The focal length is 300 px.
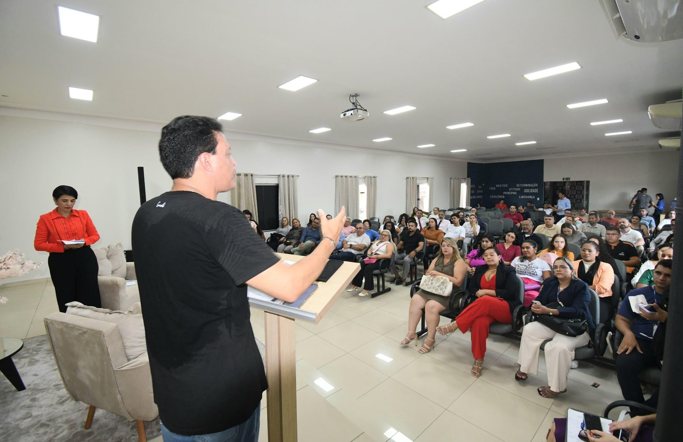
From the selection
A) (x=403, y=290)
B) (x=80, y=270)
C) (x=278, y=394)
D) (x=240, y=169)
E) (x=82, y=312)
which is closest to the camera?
(x=278, y=394)

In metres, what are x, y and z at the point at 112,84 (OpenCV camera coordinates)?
(-2.88, -1.72, 3.80)

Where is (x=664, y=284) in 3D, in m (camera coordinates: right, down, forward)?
(2.36, 0.46, 2.21)

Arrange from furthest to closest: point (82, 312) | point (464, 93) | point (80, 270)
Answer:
1. point (464, 93)
2. point (80, 270)
3. point (82, 312)

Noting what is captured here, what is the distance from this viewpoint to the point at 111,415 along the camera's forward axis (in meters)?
2.24

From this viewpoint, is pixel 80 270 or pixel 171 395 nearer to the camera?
pixel 171 395

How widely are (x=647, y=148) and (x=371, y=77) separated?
13264 mm

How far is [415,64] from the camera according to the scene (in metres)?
3.30

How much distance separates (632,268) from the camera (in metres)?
4.07

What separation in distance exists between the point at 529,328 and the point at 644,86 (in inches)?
159

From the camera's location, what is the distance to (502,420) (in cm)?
224

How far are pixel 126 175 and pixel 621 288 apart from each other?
7902 mm

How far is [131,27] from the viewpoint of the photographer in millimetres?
2473

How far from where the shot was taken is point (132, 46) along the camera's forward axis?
2.79 metres

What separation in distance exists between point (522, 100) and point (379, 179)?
20.7 feet

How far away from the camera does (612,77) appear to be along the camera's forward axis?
380 centimetres

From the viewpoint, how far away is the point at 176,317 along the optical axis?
2.52ft

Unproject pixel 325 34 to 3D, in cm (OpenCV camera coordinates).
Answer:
(-14, -162, 262)

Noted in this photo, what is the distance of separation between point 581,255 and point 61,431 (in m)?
5.18

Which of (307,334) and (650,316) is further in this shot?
(307,334)

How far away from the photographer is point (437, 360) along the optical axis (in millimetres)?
3037

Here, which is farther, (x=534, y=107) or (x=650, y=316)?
(x=534, y=107)

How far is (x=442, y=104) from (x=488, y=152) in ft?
27.0
